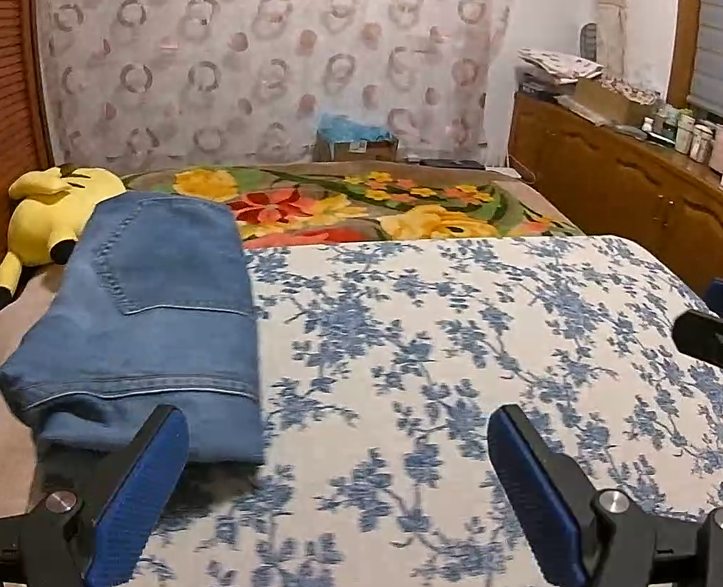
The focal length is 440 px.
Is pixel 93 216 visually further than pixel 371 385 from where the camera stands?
Yes

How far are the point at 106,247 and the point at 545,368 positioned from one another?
35.7cm

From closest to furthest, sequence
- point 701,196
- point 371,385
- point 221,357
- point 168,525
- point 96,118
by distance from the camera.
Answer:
point 168,525
point 221,357
point 371,385
point 701,196
point 96,118

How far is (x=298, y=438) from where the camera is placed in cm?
25.4

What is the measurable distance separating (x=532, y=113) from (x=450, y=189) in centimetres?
98.3

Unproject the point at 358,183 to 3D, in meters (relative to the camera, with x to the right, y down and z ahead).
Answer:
(-0.006, -0.337, 1.321)

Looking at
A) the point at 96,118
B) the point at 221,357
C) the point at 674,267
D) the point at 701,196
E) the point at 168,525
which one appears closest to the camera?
the point at 168,525

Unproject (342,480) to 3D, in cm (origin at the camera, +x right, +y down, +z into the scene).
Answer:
(-1.0, 10.5, 23.3)

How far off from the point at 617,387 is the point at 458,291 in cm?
16.5

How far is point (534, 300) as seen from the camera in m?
0.392

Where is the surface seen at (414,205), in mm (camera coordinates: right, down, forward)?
(149, -248, 1221)

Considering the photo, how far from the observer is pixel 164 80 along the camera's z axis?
1.625 meters

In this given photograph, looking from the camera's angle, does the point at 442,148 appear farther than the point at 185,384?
Yes

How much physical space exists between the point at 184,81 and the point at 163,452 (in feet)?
6.474

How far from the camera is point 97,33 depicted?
1409 mm

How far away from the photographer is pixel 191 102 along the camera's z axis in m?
1.719

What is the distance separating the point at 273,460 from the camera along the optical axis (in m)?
0.239

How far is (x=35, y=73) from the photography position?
2.516ft

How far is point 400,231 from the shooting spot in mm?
1063

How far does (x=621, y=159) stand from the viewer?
1.448 metres

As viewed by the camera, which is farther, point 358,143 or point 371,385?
point 358,143

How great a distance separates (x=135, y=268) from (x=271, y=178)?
3.466 ft

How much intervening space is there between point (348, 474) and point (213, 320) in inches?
5.07
